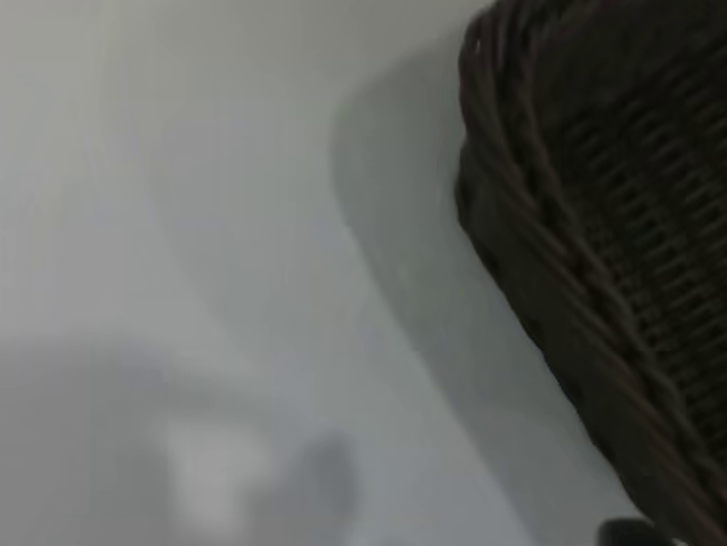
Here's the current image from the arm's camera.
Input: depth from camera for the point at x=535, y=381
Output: 37.0 centimeters
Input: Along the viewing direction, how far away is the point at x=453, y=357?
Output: 36.6 centimeters
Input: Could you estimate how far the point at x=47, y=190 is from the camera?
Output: 34.8 centimeters
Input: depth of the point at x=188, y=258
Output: 35.3 centimeters
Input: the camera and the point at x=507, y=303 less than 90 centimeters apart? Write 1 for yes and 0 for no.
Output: 1
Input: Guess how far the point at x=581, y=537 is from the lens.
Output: 36.5 centimeters
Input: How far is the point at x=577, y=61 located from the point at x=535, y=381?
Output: 10.1 centimeters
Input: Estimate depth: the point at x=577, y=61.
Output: 33.0 centimeters
